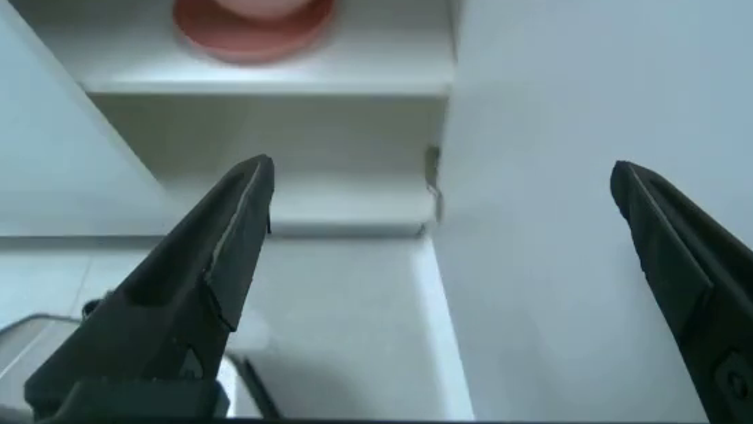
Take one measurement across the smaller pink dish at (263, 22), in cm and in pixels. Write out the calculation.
Actual span ~ 16.2 cm
Edges: (174, 21), (329, 23)
Span in pixels = sqrt((329 - 174)**2 + (23 - 21)**2) = 155 px
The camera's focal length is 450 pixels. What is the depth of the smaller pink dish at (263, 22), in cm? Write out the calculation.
Depth = focal length * actual span / span in pixels = 450 * 16.2 / 155 = 47.0 cm
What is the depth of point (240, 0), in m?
0.45
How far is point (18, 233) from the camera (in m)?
0.66
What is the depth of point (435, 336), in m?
0.74
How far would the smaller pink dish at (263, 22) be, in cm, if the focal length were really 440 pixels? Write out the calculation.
Depth = focal length * actual span / span in pixels = 440 * 16.2 / 155 = 46.0 cm
